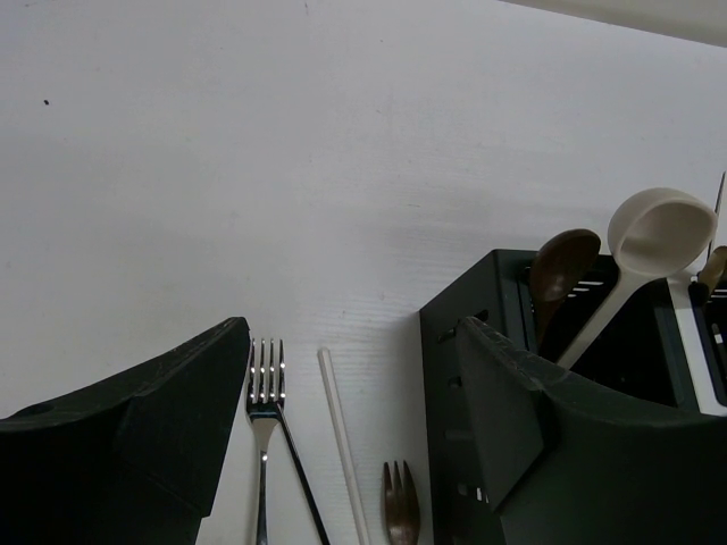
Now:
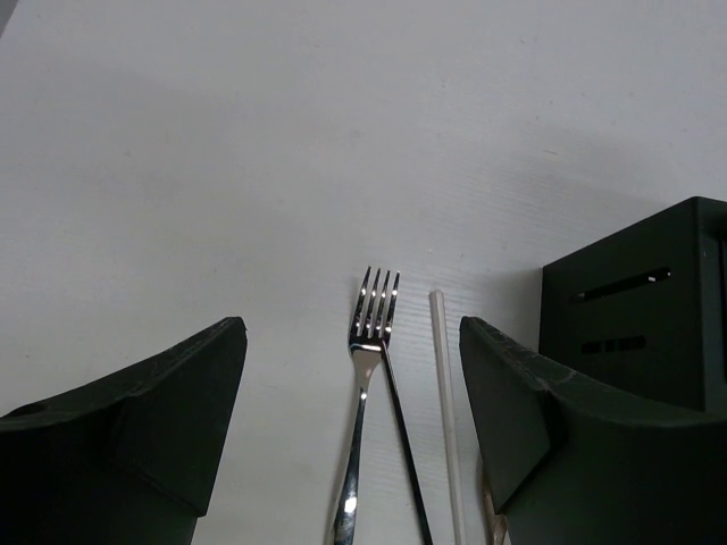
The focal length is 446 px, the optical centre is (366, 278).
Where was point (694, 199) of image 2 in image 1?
[495, 251]
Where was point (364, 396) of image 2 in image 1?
[265, 458]
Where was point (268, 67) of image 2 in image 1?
[143, 164]
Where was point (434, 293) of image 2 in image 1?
[321, 351]
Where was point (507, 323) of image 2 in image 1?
[393, 367]
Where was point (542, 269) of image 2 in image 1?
[419, 312]
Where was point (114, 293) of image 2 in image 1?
[4, 404]
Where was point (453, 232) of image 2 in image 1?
[333, 291]
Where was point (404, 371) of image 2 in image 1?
[302, 429]
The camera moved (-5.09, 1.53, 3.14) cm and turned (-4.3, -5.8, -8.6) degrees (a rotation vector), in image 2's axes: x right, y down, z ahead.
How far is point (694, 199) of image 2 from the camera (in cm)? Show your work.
Same point in image 1: (495, 251)
Lens distortion: small
Without the rotation = (495, 251) rotated by (4.3, 5.8, 8.6) degrees = (552, 240)
Disparity in x = 552 − 694 = -142 px
Pixels from centre = 552 − 366 = 186 px
Depth = (focal length × move right − pixels from centre × move ahead) / disparity = (446 × (-5.09) − 186 × 3.14) / (-142) = (-2270.14 − 584.04) / (-142) = -2854.18 / (-142) = 20.1 cm
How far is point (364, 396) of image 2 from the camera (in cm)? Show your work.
Same point in image 1: (265, 458)
Lens distortion: small
Without the rotation = (265, 458) rotated by (4.3, 5.8, 8.6) degrees = (291, 404)
Disparity in x = 291 − 364 = -73 px
Pixels from centre = 291 − 366 = -75 px
Depth = (focal length × move right − pixels from centre × move ahead) / disparity = (446 × (-5.09) − (-75) × 3.14) / (-73) = (-2270.14 − (-235.5)) / (-73) = -2034.64 / (-73) = 27.9 cm
